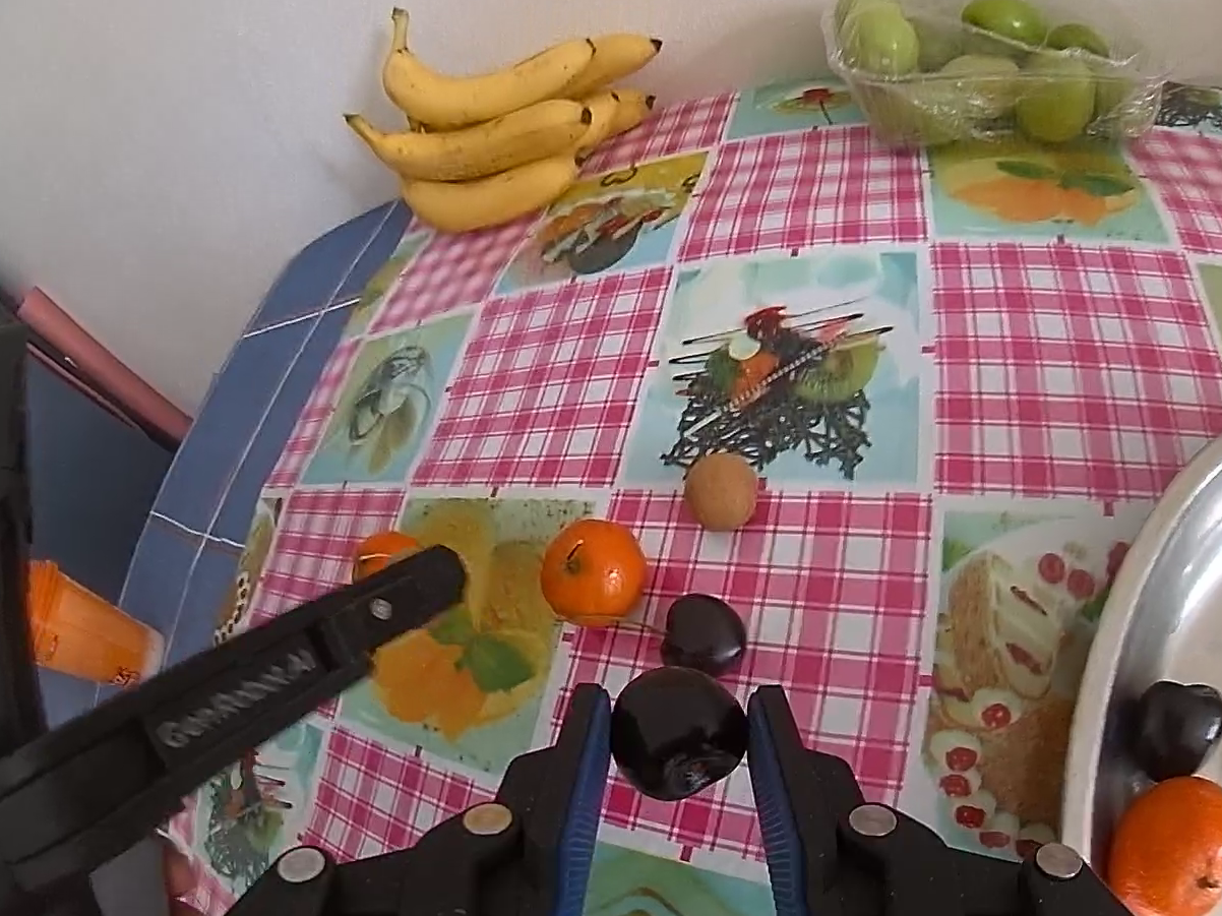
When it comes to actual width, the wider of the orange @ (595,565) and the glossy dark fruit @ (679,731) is the orange.
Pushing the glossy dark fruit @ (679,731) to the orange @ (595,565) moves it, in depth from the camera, farther
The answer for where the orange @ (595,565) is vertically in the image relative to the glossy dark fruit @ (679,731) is up.
